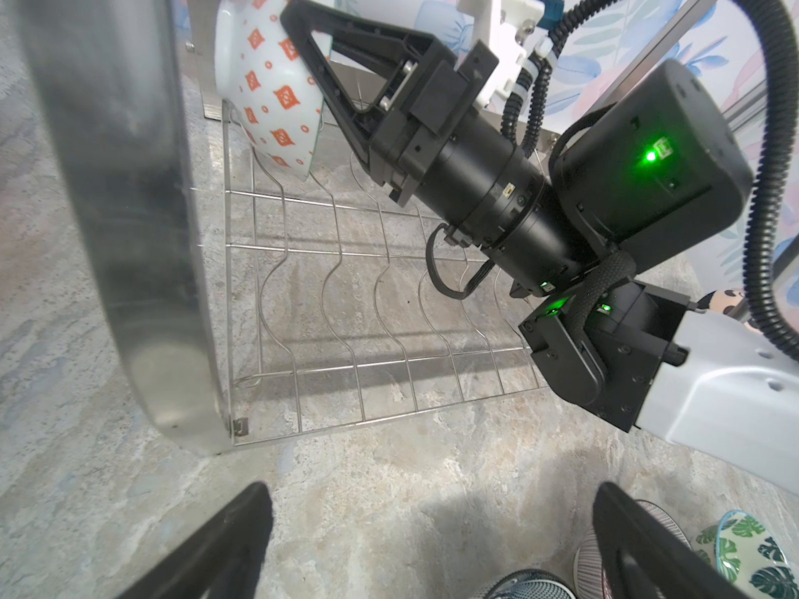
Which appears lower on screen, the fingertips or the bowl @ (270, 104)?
The fingertips

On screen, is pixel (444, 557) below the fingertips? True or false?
True

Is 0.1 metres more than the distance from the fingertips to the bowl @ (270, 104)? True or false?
False

